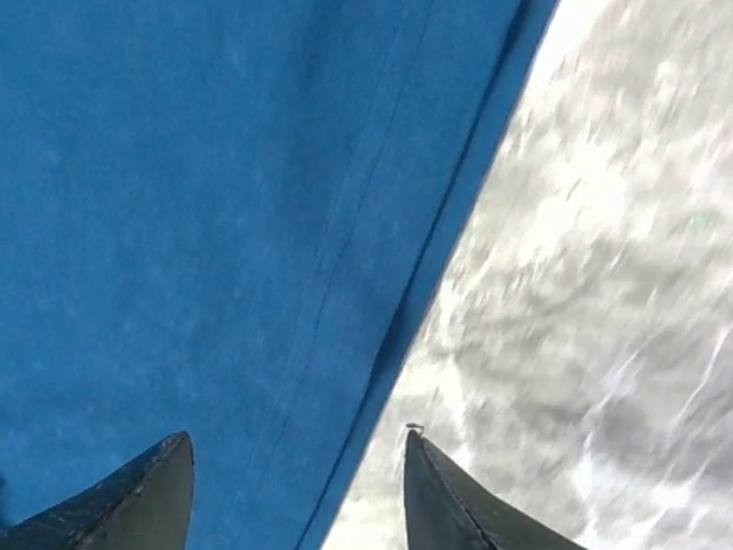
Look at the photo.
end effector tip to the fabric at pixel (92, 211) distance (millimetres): 105
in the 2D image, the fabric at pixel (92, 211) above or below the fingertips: above
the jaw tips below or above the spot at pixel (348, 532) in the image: above
